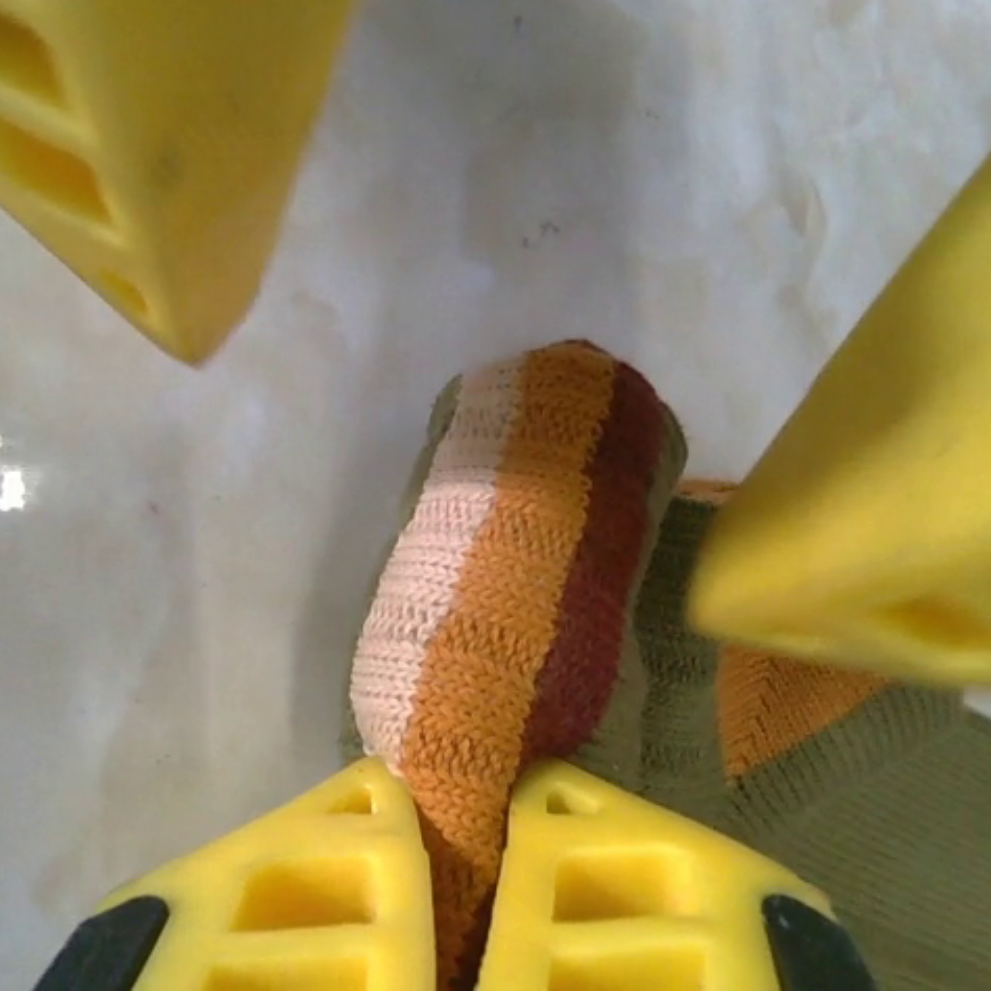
- Compute the displacement from the fingertips to the argyle sock near [497, 647] in the end-effector frame.
- right 0.006 meters / up 0.022 meters / forward 0.001 meters
